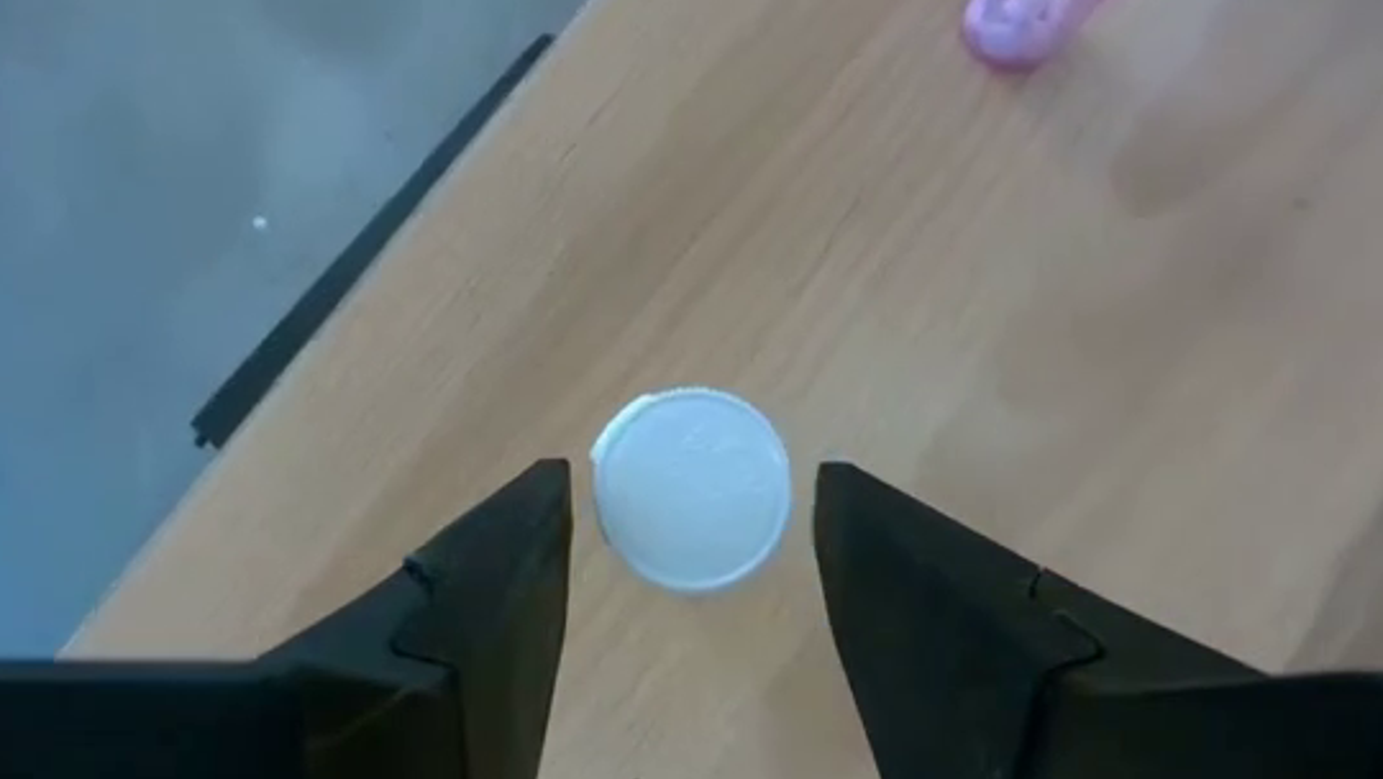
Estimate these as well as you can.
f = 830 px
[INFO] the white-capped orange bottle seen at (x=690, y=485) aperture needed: 1.0 in
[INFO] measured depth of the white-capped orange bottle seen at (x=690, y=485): 4.2 in
